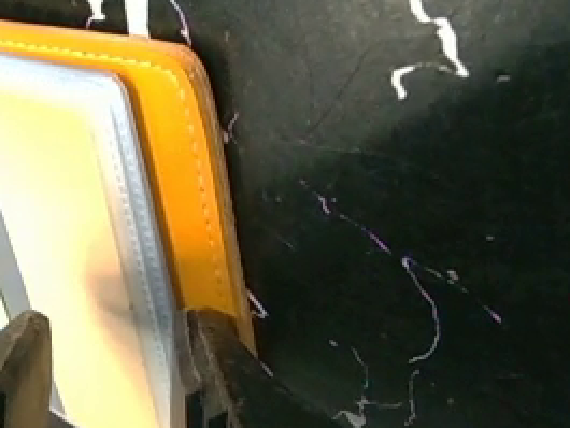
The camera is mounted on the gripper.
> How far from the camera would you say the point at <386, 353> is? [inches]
The point at <386, 353> sits about 5.0 in away.
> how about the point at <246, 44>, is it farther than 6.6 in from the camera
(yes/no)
no
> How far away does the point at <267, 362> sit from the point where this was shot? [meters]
Somewhere near 0.148 m.
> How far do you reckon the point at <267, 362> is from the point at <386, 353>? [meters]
I'd say 0.028 m.
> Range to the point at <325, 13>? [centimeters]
Close to 10.4 cm.
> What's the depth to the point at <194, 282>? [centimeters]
14.1 cm or so.
